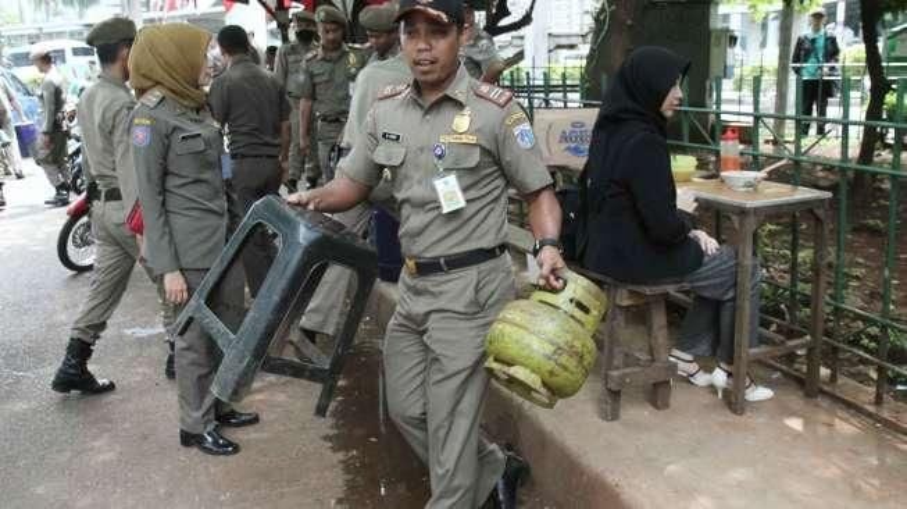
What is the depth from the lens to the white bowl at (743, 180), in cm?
357.8
